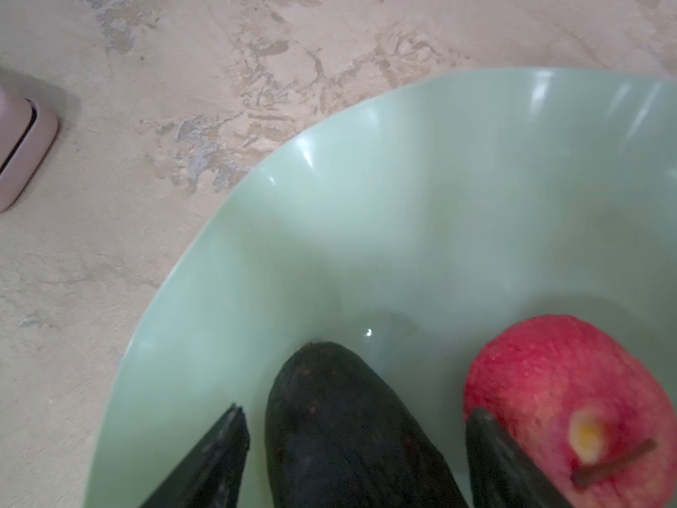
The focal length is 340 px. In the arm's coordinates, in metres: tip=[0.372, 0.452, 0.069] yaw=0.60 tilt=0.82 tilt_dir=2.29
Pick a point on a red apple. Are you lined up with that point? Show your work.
Red apple: pixel (579, 402)
Going straight down, the gripper lands at: (352, 432)
Gap right in the picture: about 0.061 m
Gap up in the picture: about 0.007 m
Picture right, in the arm's axes = (cos(yaw), sin(yaw)) = (cos(0.60), sin(0.60)) = (0.825, 0.565)
Picture up, in the arm's axes = (-sin(yaw), cos(yaw)) = (-0.565, 0.825)
Move = gap right * picture right + gap up * picture up = 0.061 * (0.825, 0.565) + 0.007 * (-0.565, 0.825) = (0.046, 0.040) m
Goal = tip + move = (0.372, 0.452) + (0.046, 0.040) = (0.418, 0.492) m
Distance to move = sqrt(0.046^2 + 0.040^2) = 0.061 m
Lined up (within 0.02 m)? 0.061 >= 0.02, so no
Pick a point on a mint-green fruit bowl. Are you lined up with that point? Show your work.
Mint-green fruit bowl: pixel (496, 197)
Going straight down, the gripper lands at: (352, 432)
Gap right in the picture: about 0.053 m
Gap up in the picture: about 0.072 m
Picture right, in the arm's axes = (cos(yaw), sin(yaw)) = (cos(0.60), sin(0.60)) = (0.825, 0.565)
Picture up, in the arm's axes = (-sin(yaw), cos(yaw)) = (-0.565, 0.825)
Move = gap right * picture right + gap up * picture up = 0.053 * (0.825, 0.565) + 0.072 * (-0.565, 0.825) = (0.003, 0.089) m
Goal = tip + move = (0.372, 0.452) + (0.003, 0.089) = (0.375, 0.541) m
Distance to move = sqrt(0.003^2 + 0.089^2) = 0.089 m
Lined up (within 0.02 m)? 0.089 >= 0.02, so no
